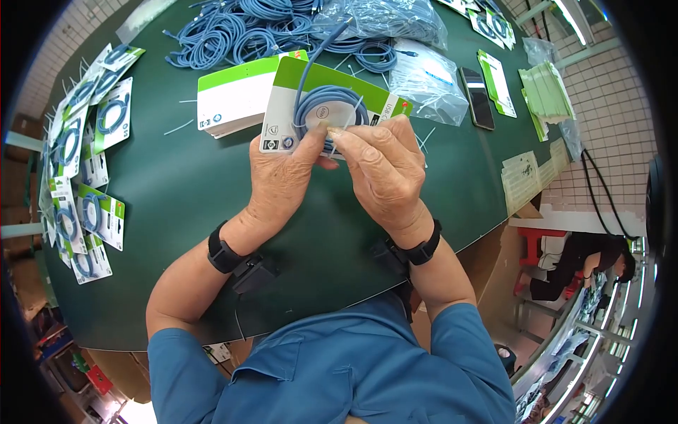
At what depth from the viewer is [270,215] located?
0.722 ft

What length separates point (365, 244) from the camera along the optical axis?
33.7 cm

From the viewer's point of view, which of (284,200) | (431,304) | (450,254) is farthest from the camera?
(431,304)

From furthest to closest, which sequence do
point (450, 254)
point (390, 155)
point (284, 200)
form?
1. point (450, 254)
2. point (284, 200)
3. point (390, 155)

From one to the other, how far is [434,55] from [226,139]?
18.13 inches

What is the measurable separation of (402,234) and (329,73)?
0.669ft

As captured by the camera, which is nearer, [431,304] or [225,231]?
[225,231]

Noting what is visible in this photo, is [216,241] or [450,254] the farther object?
[450,254]

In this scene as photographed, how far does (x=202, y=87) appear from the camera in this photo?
254 millimetres

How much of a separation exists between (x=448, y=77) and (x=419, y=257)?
34.0 cm

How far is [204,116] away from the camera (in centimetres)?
25.6

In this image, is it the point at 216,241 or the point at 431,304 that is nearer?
the point at 216,241

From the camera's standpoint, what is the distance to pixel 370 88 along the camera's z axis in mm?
215

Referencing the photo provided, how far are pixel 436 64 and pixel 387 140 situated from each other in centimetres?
31.4

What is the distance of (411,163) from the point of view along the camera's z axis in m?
0.189

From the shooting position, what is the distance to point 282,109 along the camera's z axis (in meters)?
0.192

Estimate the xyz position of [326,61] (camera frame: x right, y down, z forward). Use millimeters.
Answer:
(-12, -277, 338)

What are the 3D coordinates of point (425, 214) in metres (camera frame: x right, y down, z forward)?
(0.119, 0.007, 0.261)

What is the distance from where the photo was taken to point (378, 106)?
0.775ft

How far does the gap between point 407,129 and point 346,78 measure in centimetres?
8.5

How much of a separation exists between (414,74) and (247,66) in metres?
0.306

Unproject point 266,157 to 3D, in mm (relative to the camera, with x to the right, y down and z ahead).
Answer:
(-66, -52, 207)

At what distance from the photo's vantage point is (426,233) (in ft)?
0.874
